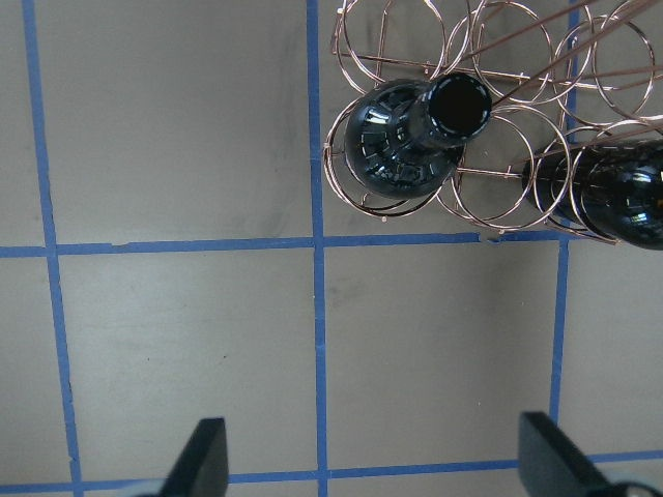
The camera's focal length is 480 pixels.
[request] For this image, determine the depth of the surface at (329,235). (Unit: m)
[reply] It's roughly 0.450 meters from the lens.
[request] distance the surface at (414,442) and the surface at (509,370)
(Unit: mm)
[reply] Close to 120 millimeters.
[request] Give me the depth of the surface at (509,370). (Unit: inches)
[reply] Somewhere near 18.9 inches.
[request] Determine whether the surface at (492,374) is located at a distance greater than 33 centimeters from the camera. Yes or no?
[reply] Yes
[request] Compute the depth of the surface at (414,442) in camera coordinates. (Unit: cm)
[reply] 48.7 centimeters.
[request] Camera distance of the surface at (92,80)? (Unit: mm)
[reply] Around 417 millimeters.
